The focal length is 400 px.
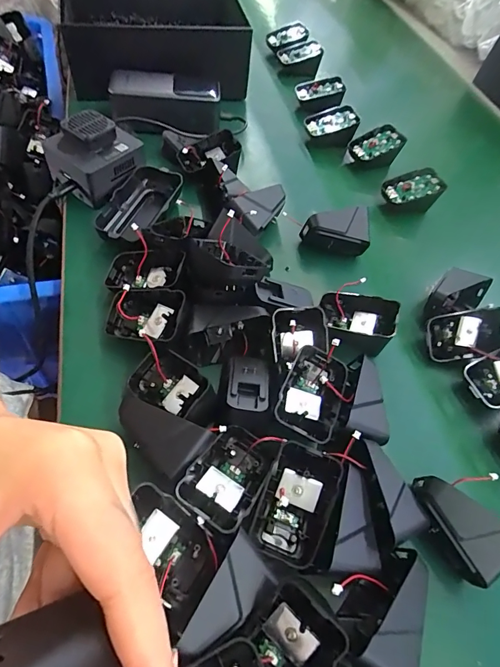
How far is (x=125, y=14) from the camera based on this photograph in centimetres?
59.7

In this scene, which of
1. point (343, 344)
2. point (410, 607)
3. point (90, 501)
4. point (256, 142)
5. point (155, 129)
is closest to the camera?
point (90, 501)

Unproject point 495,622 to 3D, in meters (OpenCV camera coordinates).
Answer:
(0.157, 0.184, 0.257)

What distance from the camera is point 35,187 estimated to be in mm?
492

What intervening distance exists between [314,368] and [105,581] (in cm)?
23.2

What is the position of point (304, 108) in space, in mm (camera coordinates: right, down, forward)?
(82, -341, 611)

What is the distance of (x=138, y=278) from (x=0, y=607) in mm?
260

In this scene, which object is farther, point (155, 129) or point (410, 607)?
point (155, 129)

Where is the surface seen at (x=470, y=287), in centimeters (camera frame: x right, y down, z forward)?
(21.0, -4.4, 38.3)

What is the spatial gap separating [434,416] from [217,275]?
0.235m

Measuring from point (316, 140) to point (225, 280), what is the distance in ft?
1.127

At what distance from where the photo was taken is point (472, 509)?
0.843 feet

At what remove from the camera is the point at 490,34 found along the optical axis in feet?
2.786

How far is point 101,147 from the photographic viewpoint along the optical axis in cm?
40.9

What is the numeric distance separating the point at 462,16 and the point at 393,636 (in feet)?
3.939

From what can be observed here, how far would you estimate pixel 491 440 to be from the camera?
34.4 cm

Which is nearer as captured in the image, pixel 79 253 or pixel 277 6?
pixel 79 253

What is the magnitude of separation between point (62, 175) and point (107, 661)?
1.404 ft

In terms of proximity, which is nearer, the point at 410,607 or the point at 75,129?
the point at 410,607

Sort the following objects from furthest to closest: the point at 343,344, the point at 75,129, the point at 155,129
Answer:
the point at 155,129
the point at 75,129
the point at 343,344

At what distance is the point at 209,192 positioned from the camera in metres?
0.450

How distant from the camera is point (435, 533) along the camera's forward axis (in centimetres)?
27.2

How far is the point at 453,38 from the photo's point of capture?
0.965 meters
